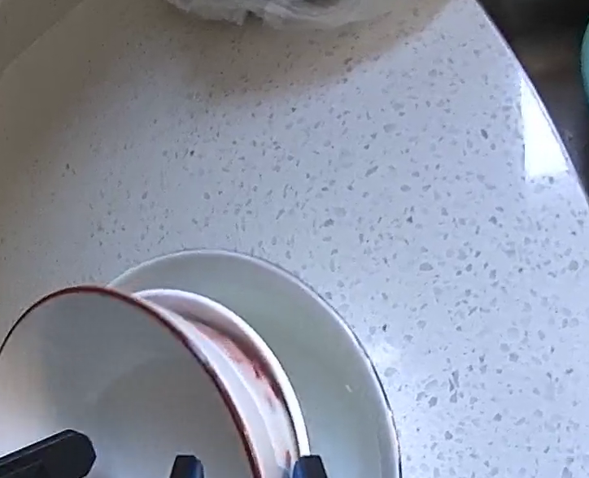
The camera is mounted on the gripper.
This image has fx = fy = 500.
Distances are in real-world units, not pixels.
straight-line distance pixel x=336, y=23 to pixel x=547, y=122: 103 mm
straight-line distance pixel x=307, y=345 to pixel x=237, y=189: 113 mm
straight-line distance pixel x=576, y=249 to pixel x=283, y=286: 110 mm
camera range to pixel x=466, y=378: 167 mm
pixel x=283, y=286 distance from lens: 146 mm
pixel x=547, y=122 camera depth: 181 mm
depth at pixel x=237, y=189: 234 mm
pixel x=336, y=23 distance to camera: 217 mm
